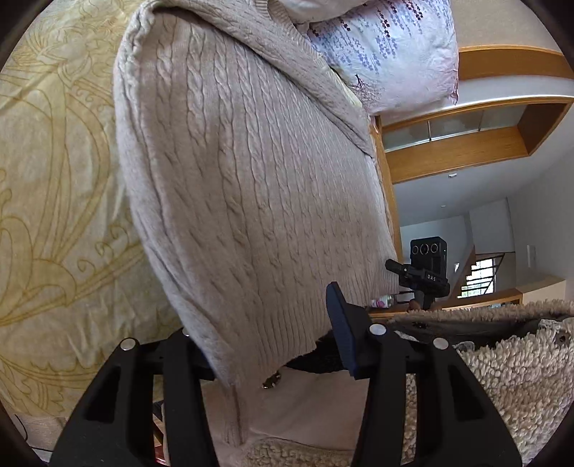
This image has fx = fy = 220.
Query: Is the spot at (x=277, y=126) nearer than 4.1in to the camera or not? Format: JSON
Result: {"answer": false}
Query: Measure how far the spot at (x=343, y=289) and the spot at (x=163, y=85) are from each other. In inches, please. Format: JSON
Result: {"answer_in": 9.1}
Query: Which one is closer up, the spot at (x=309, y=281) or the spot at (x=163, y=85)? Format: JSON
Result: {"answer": "spot at (x=163, y=85)"}
